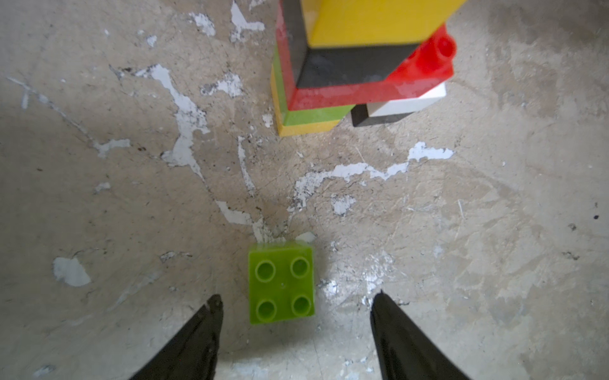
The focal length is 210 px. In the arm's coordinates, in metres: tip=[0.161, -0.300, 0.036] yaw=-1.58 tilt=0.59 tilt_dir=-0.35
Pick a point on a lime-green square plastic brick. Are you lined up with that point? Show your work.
Lime-green square plastic brick: at (281, 282)
Spot straight below the gripper: (300, 302)
Gap right in the image ≈ -0.008 m
Gap up in the image ≈ 0.008 m
Image right, in the arm's axes = (cos(yaw), sin(yaw)) = (cos(-1.58), sin(-1.58)) = (-0.009, -1.000)
Image up, in the arm's axes = (-sin(yaw), cos(yaw)) = (1.000, -0.009)
Move = gap right × image right + gap up × image up = -0.008 × (-0.009, -1.000) + 0.008 × (1.000, -0.009) = (0.008, 0.008) m
New position = tip + move = (0.161, -0.300) + (0.008, 0.008) = (0.169, -0.292) m
Distance to move = √(0.008² + 0.008²) = 0.011 m
Lined up (within 0.02 m)? 0.011 < 0.02, so yes
